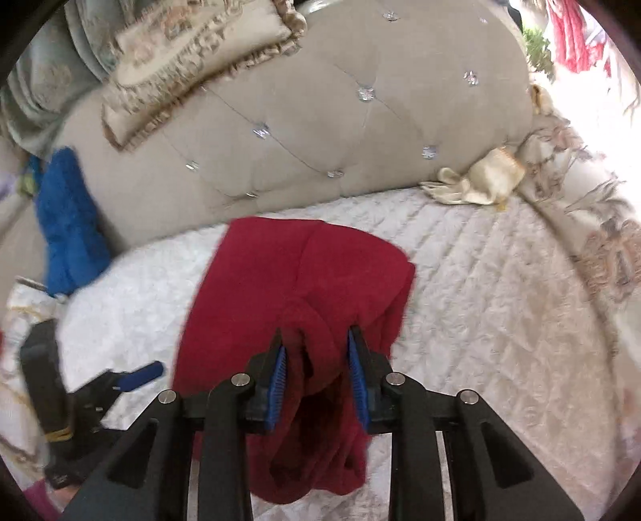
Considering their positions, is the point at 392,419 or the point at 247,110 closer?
the point at 392,419

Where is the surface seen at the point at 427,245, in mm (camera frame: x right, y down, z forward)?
(123, -27, 265)

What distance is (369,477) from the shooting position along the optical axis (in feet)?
0.42

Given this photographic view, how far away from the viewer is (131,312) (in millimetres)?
347

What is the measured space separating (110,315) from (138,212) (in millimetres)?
269

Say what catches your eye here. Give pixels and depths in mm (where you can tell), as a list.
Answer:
- fringed pillow (192, 52)
- red garment (289, 281)
- cream cloth (481, 180): 294 mm

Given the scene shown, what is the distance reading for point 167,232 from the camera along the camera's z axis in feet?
1.67

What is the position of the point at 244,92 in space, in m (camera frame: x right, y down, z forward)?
(-0.115, -0.267, 0.292)

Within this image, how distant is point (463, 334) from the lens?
0.18 m

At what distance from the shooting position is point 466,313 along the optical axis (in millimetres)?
196

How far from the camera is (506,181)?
0.27 m

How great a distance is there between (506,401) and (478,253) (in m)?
0.17

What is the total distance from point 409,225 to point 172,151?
0.43m

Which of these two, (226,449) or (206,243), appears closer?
(226,449)

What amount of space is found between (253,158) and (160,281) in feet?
0.88

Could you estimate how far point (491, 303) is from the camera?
194 mm

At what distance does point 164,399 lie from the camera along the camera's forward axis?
6.2 centimetres
